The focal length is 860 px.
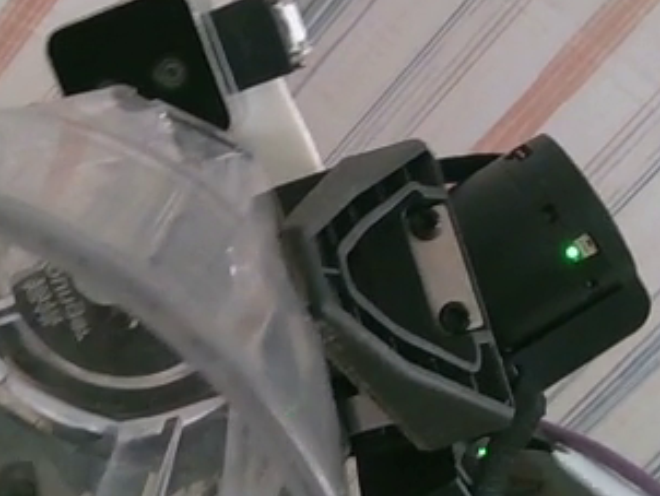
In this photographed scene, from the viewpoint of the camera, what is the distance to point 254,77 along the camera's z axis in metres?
0.222

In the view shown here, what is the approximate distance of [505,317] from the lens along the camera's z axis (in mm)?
275

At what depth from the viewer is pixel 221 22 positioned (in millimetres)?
217

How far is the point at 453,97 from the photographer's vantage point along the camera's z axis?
83.6cm

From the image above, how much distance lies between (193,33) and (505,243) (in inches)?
4.92

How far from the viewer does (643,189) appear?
2.582 feet

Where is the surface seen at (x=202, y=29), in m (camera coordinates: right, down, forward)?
(-0.032, -0.055, 0.209)

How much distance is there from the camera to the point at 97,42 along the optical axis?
0.688ft

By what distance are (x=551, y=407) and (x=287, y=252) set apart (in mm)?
701

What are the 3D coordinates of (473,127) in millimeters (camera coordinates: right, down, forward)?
(136, -116, 831)

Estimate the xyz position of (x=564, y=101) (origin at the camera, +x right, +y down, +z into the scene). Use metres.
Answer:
(0.217, -0.137, 0.806)

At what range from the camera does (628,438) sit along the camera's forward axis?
791 millimetres

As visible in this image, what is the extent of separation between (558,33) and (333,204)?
2.278 feet

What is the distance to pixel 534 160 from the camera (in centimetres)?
28.7

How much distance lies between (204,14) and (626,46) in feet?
2.175

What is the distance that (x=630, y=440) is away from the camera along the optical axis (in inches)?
31.12
